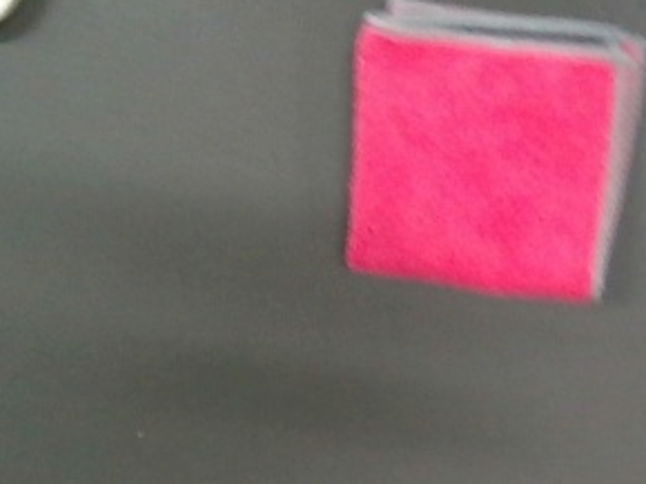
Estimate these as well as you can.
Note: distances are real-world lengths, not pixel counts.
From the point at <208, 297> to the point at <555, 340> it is 6.9 inches.
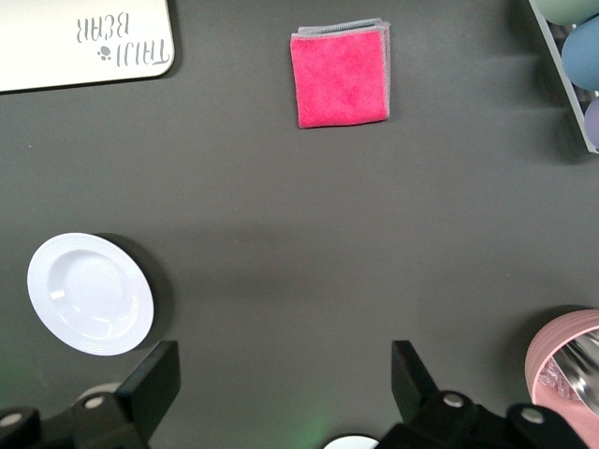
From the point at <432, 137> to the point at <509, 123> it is 3.8 inches.
